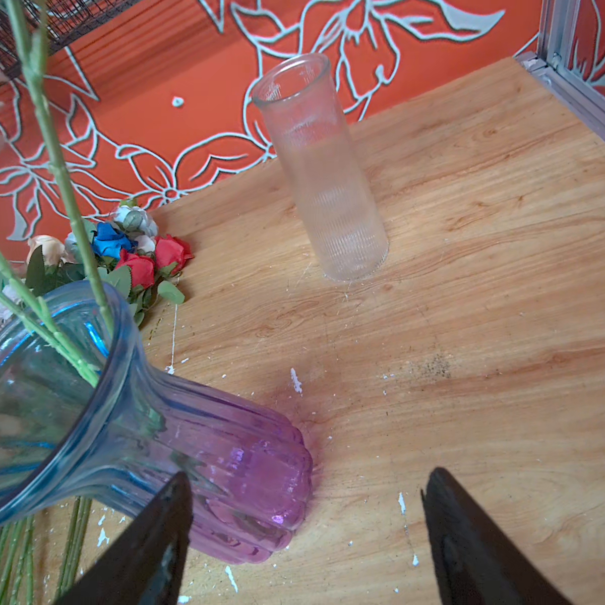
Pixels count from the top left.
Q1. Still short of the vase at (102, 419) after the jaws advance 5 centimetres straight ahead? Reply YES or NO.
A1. NO

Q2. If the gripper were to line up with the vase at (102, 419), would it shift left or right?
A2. Left

